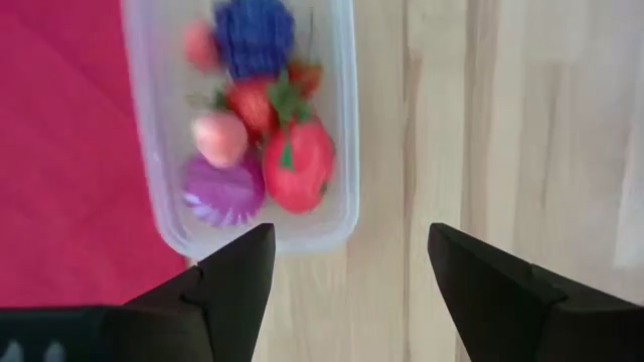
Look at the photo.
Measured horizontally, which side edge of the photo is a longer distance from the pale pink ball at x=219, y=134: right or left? Right.
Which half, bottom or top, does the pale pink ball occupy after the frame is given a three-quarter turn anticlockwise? Top.
